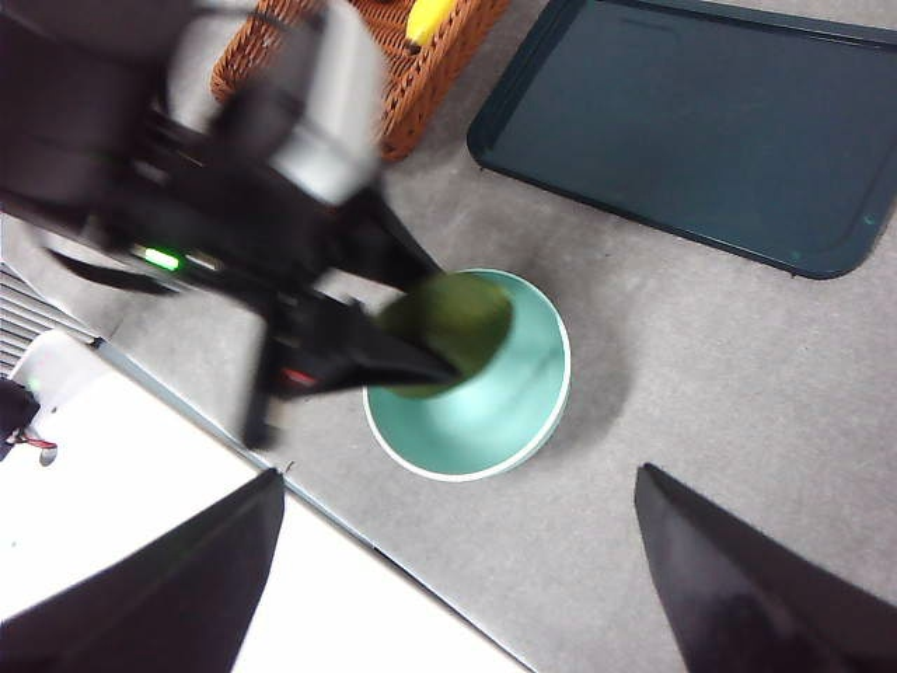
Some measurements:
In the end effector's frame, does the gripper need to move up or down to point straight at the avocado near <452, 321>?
Down.
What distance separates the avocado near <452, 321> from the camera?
285 mm.
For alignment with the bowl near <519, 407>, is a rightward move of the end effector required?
Yes.
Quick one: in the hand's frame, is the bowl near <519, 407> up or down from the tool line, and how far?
106 mm down.
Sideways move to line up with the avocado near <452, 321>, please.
4 mm left.
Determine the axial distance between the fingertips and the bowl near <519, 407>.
234 mm.
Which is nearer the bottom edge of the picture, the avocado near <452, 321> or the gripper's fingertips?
The gripper's fingertips.
